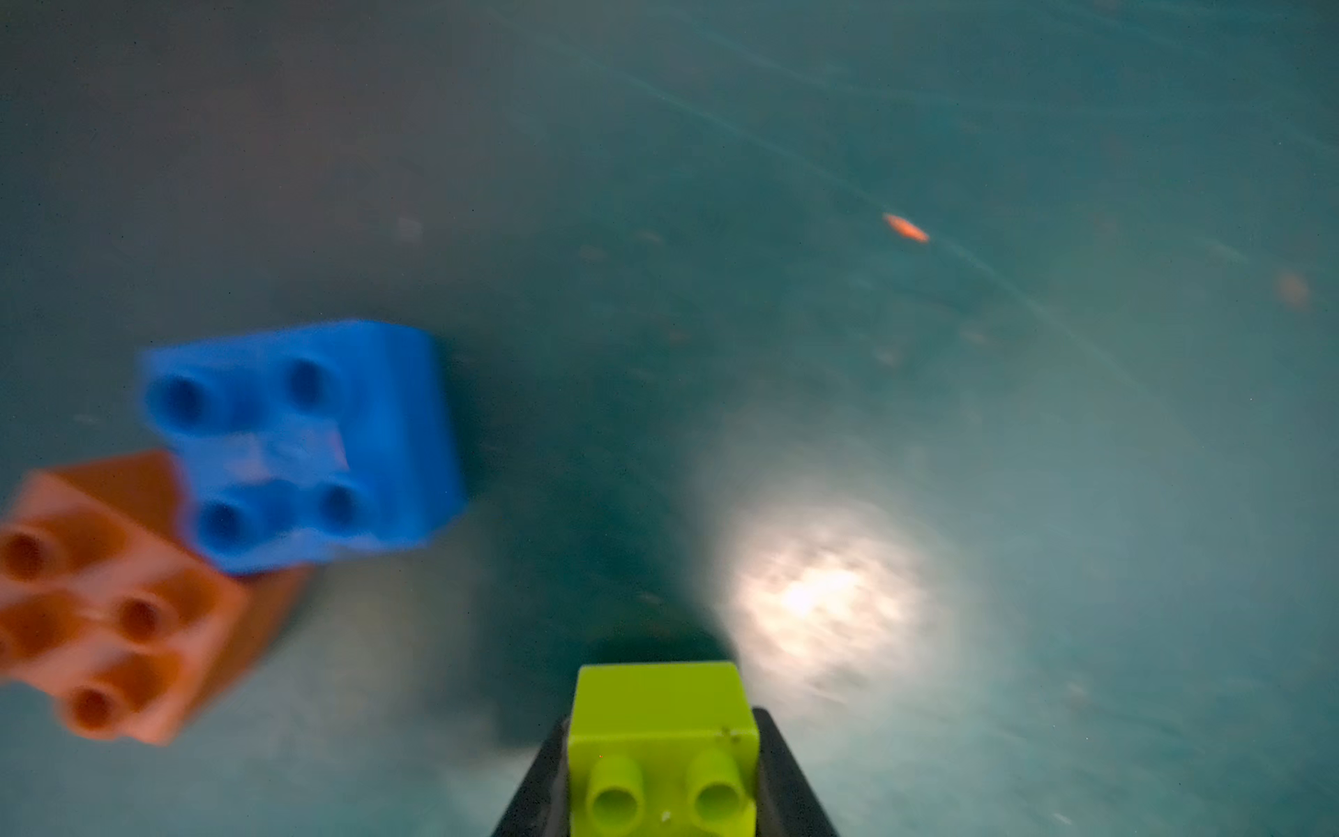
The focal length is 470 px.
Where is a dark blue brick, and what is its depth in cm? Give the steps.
Position in the image: (304, 443)
Edge pixels: (284, 329), (321, 561)
Span in pixels = √((321 − 284)² + (561 − 329)²) = 235 px
Physical span ≈ 3.3 cm
Depth = focal length × physical span / span in pixels = 470 × 3.3 / 235 = 6.6 cm
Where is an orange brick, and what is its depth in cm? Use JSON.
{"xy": [108, 600], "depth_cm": 6.8}
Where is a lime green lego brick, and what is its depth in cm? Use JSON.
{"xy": [664, 740], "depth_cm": 7.3}
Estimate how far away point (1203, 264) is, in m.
0.09
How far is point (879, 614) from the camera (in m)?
0.10
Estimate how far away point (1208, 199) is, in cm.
8.6
